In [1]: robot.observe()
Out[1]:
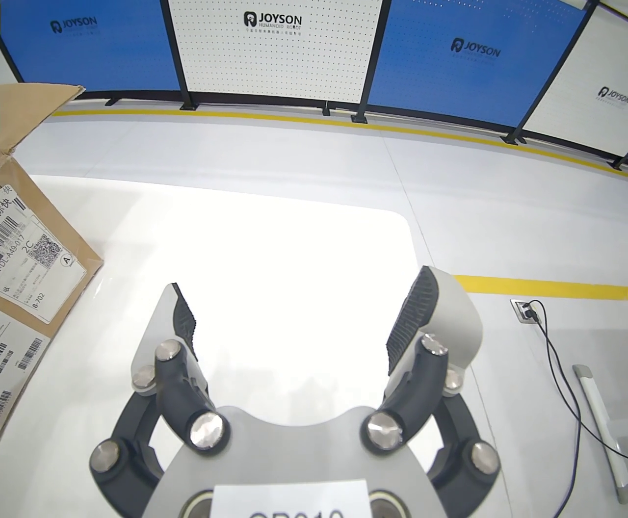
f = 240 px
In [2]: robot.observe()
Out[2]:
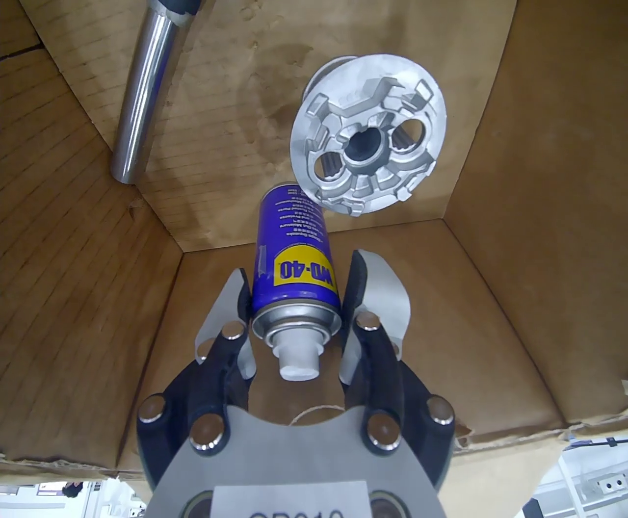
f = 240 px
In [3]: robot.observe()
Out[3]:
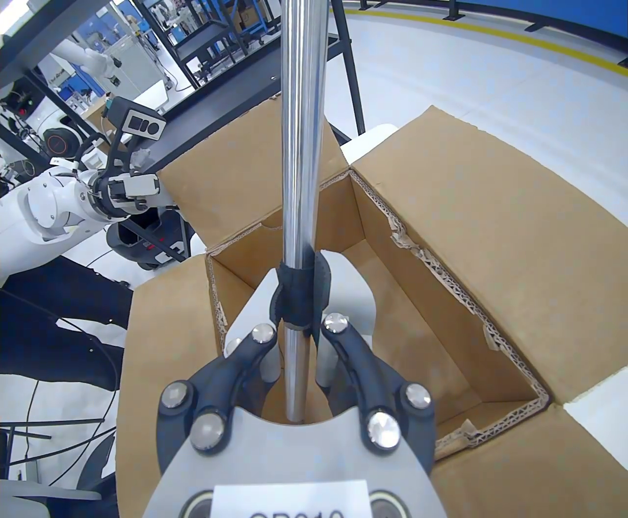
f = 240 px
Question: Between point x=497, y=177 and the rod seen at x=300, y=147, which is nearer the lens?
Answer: The rod seen at x=300, y=147.

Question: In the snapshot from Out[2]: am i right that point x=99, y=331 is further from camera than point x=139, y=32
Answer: Yes.

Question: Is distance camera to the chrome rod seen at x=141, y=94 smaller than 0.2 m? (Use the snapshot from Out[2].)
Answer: Yes.

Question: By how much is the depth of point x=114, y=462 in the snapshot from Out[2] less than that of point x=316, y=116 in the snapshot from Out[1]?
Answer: 1.84 m.

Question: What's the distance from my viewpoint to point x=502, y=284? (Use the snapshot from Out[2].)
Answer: 0.15 m.

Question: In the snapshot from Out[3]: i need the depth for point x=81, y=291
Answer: 0.65 m.

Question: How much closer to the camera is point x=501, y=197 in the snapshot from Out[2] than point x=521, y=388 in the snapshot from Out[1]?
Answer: 0.67 m.

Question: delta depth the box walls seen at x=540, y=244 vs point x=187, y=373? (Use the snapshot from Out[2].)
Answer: 0.04 m.

